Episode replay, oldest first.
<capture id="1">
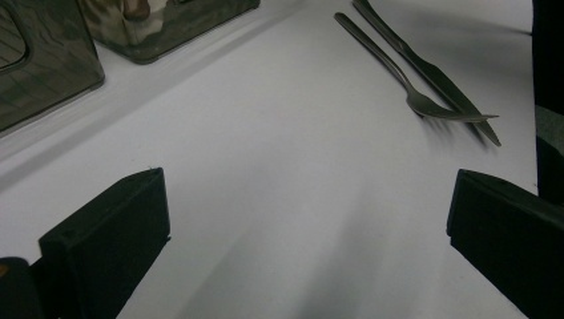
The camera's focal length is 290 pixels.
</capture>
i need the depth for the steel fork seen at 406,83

0.228 meters

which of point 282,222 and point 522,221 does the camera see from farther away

point 282,222

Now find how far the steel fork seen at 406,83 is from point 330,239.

0.152 meters

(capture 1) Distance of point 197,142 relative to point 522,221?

0.146 meters

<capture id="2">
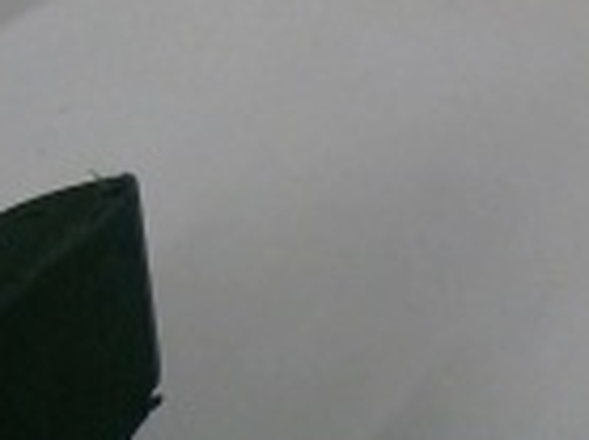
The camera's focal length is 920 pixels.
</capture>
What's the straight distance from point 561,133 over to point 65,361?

0.112 meters

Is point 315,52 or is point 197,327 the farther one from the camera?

point 315,52

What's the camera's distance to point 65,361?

0.079 meters

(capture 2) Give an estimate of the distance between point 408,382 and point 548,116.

0.060 meters

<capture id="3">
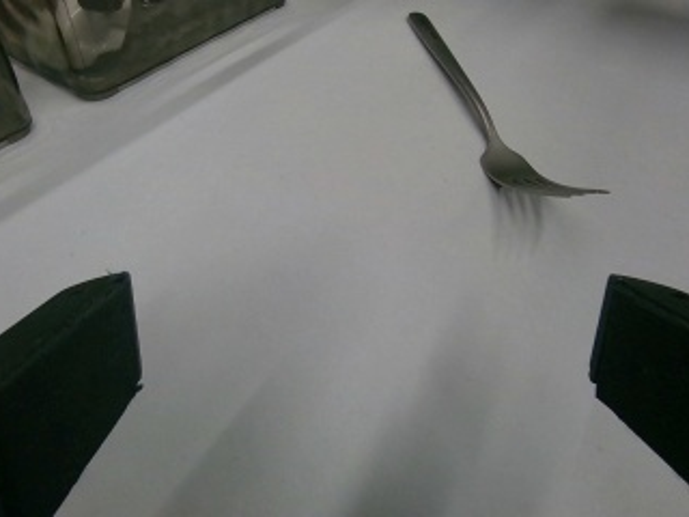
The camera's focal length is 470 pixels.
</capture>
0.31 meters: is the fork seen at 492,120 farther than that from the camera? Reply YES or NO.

NO

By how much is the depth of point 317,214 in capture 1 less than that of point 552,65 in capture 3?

0.139 meters

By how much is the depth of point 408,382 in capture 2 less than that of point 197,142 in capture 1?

0.025 meters

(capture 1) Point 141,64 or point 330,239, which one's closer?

point 330,239

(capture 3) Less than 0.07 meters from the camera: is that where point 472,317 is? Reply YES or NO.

NO

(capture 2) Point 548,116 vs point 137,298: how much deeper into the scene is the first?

0.080 meters

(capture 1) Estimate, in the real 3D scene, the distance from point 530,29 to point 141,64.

0.438 meters

